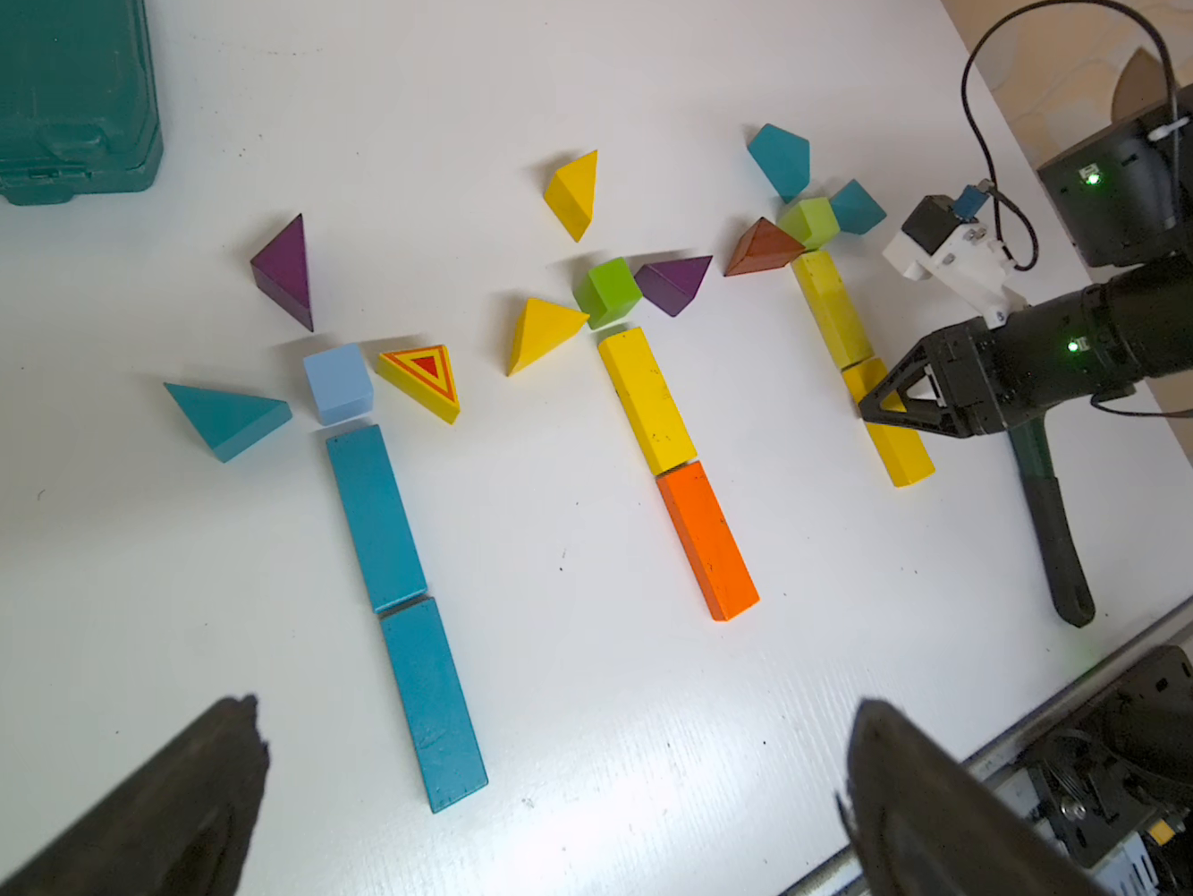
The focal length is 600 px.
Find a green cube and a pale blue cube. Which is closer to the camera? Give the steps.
Green cube: at (610, 292), depth ≈ 38.8 cm
Pale blue cube: at (337, 382), depth ≈ 31.8 cm
Compare the depths: 31.8 < 38.8
Answer: pale blue cube
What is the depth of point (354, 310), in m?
0.36
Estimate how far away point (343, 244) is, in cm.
37.3
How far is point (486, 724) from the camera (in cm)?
31.7
